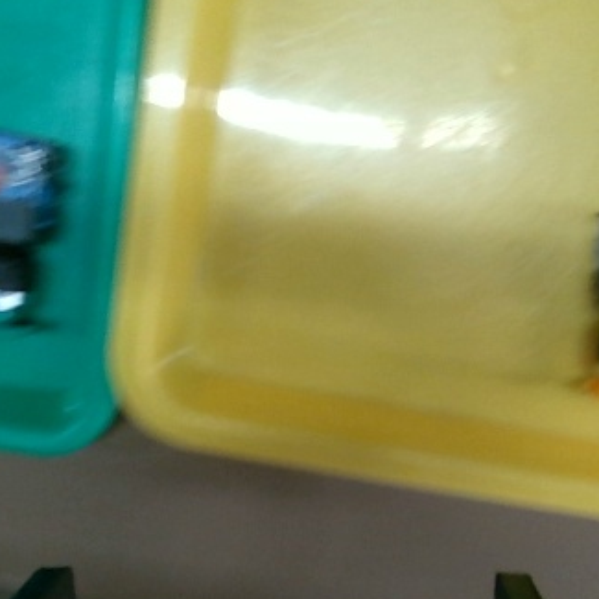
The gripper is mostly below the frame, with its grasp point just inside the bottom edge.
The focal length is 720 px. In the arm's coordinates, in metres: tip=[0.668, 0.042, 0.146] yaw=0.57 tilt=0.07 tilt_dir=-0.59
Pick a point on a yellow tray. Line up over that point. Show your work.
Yellow tray: pixel (410, 83)
Where the gripper would land: (299, 420)
Gap right in the picture ≈ 0.045 m
Gap up in the picture ≈ 0.134 m
Picture right, in the arm's axes = (cos(yaw), sin(yaw)) = (cos(0.57), sin(0.57)) = (0.842, 0.540)
Picture up, in the arm's axes = (-sin(yaw), cos(yaw)) = (-0.540, 0.842)
Move = gap right × picture right + gap up × picture up = 0.045 × (0.842, 0.540) + 0.134 × (-0.540, 0.842) = (-0.034, 0.137) m
New position = tip + move = (0.668, 0.042) + (-0.034, 0.137) = (0.634, 0.179) m
Distance to move = √((-0.034)² + 0.137²) = 0.141 m
Lined up to begin with (within 0.02 m)? 0.141 ≥ 0.02, so no
